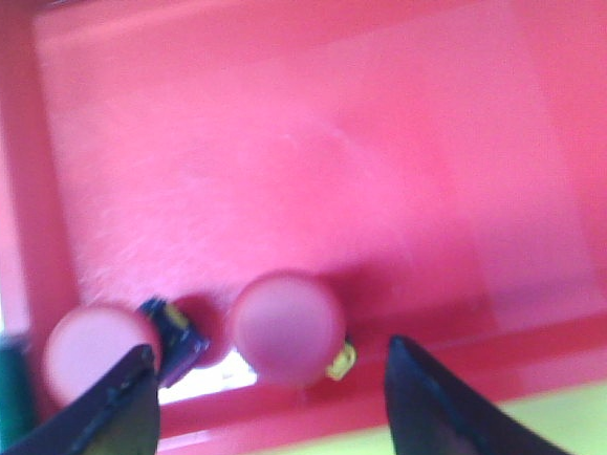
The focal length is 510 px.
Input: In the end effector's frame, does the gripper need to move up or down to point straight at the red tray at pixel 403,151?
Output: Up
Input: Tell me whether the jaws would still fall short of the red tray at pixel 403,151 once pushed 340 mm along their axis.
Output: No
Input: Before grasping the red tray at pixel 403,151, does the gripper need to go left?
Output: No
